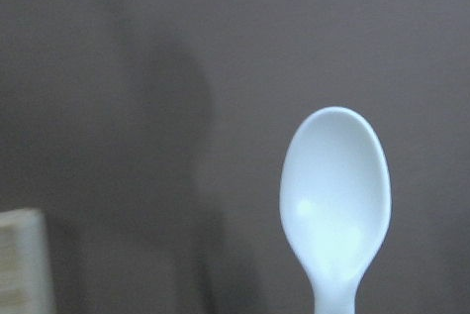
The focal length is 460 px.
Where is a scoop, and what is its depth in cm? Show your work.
Location: (334, 198)
Endpoints: (282, 221), (388, 221)
Apparent size = 388 − 282 = 106 px
Actual size ≈ 3.3 cm
Depth = focal length × actual size / apparent size = 460 × 3.3 / 106 = 14.3 cm
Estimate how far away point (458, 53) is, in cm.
23.2
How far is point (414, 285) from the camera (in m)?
0.24
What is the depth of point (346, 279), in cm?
13.5
